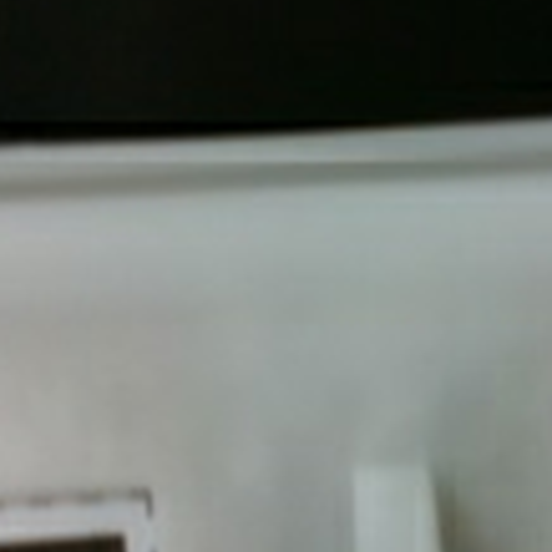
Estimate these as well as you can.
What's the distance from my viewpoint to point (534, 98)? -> About 0.140 m.
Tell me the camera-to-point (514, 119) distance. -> I'd say 0.140 m.
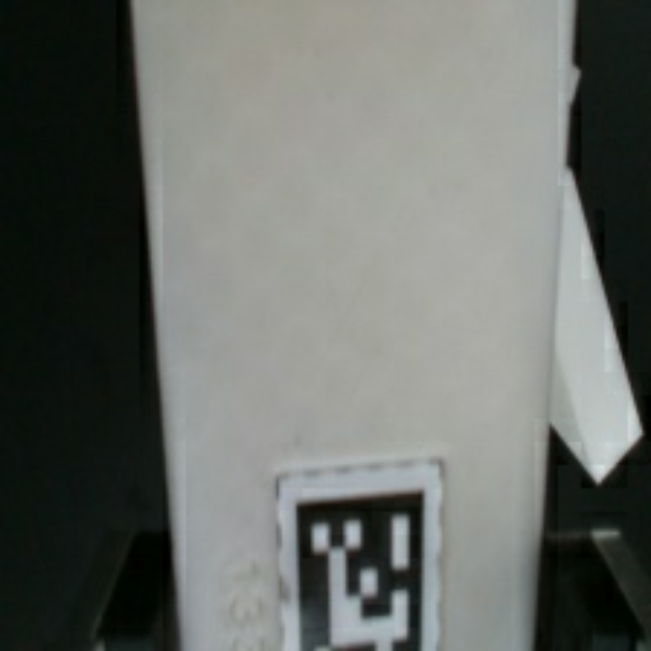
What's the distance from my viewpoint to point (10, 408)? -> About 0.204 m.
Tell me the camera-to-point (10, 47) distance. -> I'd say 0.185 m.
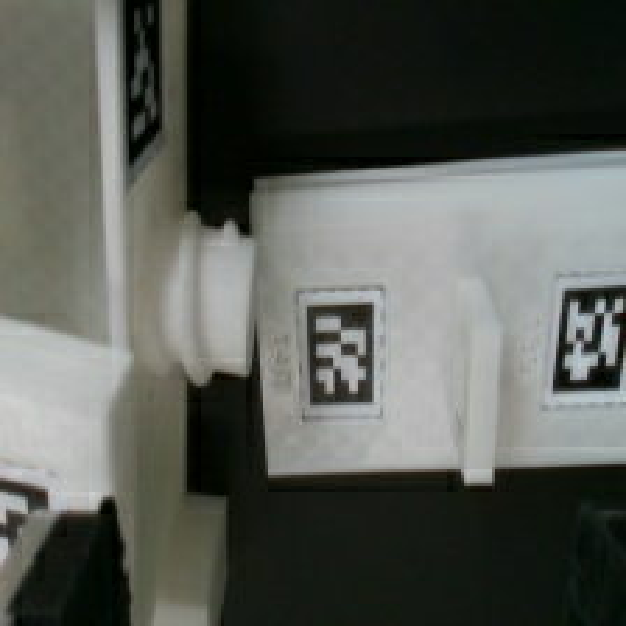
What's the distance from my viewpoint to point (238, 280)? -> About 0.103 m.
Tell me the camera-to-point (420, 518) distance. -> I'd say 0.164 m.
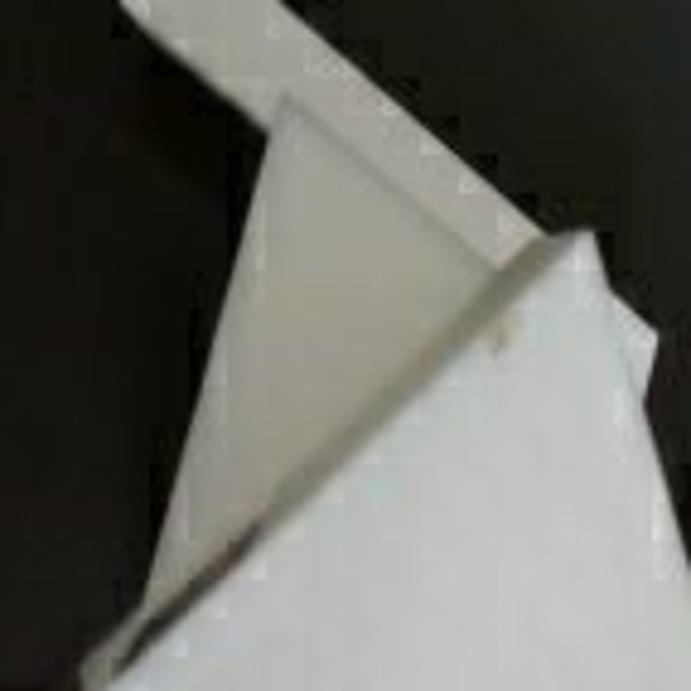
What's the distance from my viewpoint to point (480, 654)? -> About 0.092 m.
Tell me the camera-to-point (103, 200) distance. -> I'd say 0.257 m.
